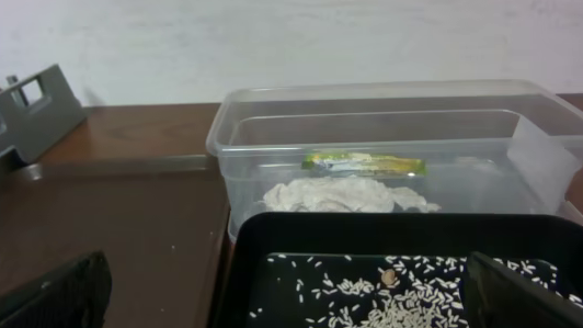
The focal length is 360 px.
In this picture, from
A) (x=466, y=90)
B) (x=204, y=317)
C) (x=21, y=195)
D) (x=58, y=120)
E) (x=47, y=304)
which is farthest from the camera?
(x=58, y=120)

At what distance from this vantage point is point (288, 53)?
0.581 meters

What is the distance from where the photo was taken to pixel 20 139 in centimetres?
46.5

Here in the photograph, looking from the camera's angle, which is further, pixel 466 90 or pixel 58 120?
pixel 58 120

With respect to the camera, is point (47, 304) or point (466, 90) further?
point (466, 90)

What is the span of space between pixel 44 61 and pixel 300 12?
46.0cm

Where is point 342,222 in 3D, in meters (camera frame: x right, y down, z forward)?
(0.043, 0.049, 0.307)

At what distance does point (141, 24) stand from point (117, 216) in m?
0.347

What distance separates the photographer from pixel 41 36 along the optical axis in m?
0.583

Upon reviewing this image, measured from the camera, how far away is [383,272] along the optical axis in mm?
300

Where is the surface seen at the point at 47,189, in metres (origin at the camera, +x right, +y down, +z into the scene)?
(-0.298, 0.031, 0.424)

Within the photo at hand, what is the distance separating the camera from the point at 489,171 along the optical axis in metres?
0.309

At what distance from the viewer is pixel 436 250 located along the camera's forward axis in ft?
1.017

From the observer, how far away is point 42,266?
1.050 ft

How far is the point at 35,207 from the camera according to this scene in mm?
393

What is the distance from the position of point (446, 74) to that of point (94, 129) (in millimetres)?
583

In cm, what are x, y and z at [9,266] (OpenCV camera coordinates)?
(-26.2, 9.5, 32.2)

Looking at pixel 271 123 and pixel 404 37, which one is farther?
pixel 404 37

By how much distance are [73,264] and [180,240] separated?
273 mm

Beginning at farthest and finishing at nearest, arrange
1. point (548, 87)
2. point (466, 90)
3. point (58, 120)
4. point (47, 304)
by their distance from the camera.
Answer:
point (548, 87) > point (58, 120) > point (466, 90) > point (47, 304)

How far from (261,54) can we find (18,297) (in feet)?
1.833

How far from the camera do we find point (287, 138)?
419mm

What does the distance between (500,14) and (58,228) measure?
0.655 metres
